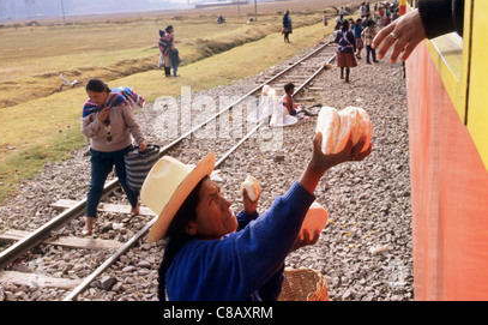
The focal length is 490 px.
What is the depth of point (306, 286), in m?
3.092
